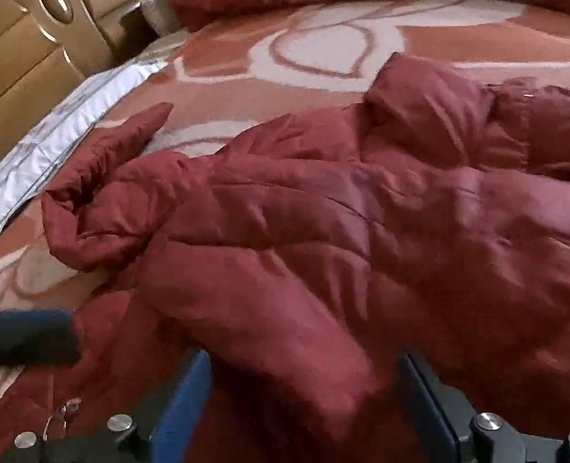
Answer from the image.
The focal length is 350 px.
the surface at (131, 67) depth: 0.712m
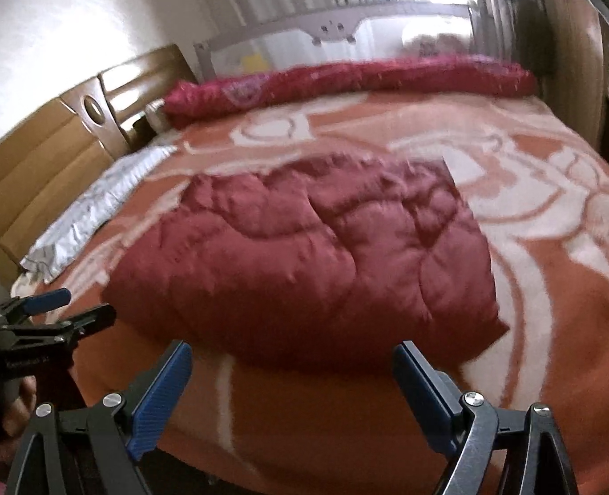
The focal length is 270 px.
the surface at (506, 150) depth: 0.503m
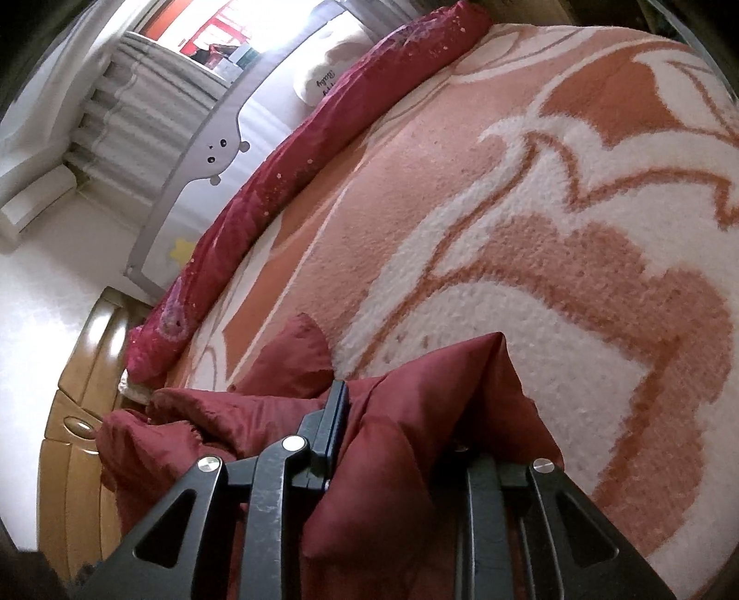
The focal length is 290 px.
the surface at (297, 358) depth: 0.231m
